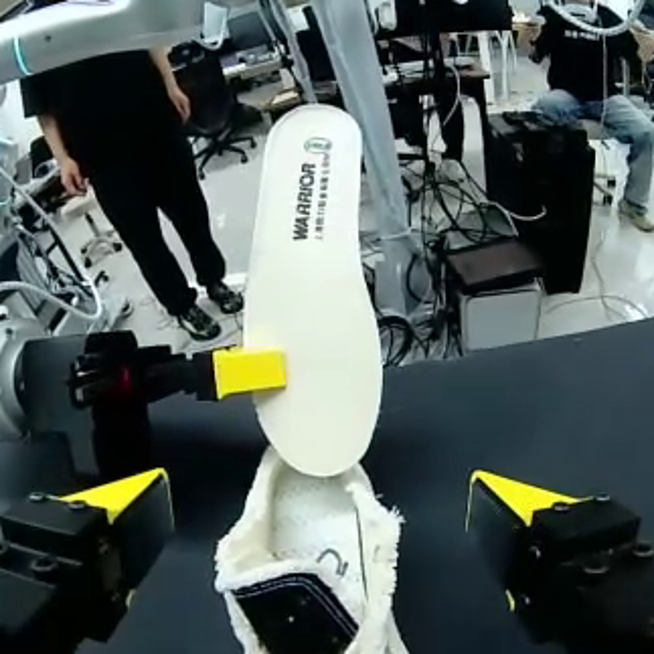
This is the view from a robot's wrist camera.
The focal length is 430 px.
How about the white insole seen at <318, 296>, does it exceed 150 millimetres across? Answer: no
